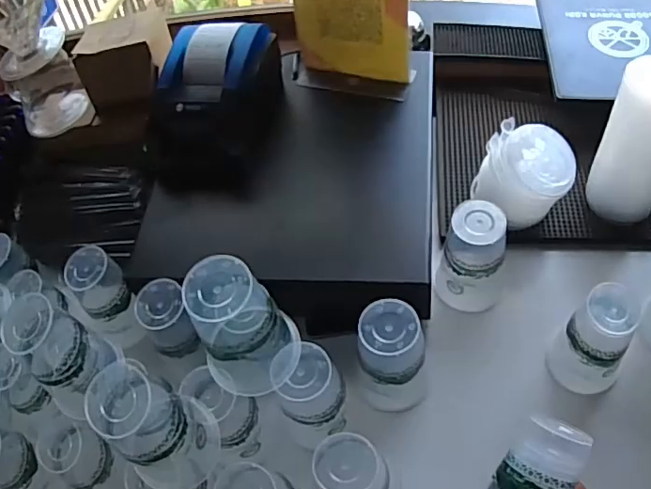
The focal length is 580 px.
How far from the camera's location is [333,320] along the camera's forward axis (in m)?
0.64

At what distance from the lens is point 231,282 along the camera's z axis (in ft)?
1.43

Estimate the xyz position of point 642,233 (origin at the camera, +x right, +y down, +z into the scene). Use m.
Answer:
(0.416, -0.018, 0.682)

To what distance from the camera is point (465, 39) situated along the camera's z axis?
843 millimetres

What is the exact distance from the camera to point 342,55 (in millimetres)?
716

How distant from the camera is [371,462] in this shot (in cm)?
45.3

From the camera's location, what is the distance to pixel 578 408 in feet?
1.83

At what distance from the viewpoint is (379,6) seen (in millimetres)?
641

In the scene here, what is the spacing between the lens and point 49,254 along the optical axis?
2.504ft

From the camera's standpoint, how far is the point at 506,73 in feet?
2.69

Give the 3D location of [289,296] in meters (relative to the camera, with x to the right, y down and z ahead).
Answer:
(-0.042, 0.058, 0.653)
